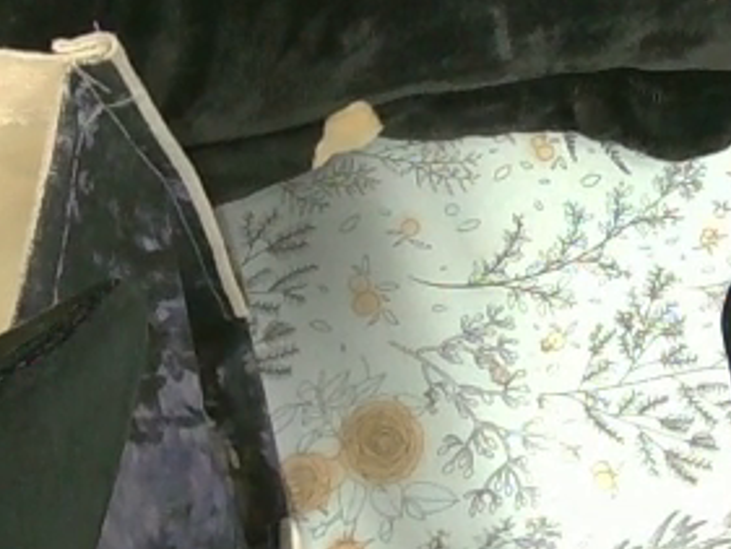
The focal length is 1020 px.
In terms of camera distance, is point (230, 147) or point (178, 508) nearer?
point (178, 508)

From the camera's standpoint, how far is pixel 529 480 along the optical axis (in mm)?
491

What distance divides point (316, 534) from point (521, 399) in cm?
11.4

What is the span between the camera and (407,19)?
35.4cm

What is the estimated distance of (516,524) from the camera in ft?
1.604

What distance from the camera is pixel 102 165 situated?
239 mm

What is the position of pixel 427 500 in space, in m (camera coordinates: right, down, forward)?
(0.030, 0.105, 0.489)

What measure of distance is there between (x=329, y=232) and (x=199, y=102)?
145 mm

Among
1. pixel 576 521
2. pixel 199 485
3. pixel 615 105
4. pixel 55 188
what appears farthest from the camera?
pixel 576 521

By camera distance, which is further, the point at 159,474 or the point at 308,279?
the point at 308,279

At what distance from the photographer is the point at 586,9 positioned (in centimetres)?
36.9

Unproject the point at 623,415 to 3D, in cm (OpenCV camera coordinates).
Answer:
(12.5, 6.8, 49.5)

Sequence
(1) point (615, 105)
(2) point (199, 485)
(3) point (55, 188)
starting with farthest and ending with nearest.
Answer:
(1) point (615, 105) > (2) point (199, 485) > (3) point (55, 188)

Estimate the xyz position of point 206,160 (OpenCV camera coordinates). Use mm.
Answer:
(-63, -46, 409)

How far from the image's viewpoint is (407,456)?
49.0 cm

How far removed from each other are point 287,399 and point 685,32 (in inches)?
9.66

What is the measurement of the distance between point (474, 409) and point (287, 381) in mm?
90

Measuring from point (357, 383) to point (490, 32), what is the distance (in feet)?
0.631

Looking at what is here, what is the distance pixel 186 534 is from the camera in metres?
0.301

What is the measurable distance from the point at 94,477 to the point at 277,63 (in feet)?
0.798

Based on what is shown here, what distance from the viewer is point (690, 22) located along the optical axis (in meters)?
0.386

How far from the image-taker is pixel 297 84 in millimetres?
371

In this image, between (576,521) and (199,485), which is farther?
(576,521)
